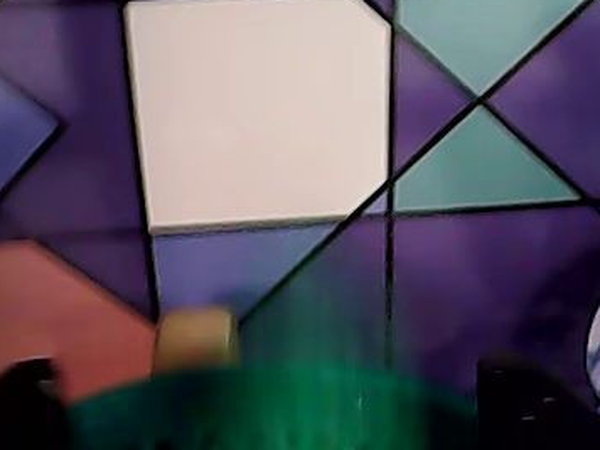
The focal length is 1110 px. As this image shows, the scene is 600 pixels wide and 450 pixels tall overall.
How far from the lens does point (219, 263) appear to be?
0.225 m

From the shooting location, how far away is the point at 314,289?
0.763ft

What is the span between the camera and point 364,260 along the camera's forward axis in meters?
0.232

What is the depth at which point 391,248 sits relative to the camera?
0.231 m

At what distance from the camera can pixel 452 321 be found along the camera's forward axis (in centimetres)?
24.5

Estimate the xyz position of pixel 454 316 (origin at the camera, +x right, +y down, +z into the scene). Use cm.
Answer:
(3.4, 2.0, 24.4)

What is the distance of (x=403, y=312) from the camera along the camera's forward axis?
0.241m

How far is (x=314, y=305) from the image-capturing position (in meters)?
0.235

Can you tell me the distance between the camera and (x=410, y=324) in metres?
0.243

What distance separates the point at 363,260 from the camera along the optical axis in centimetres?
23.1
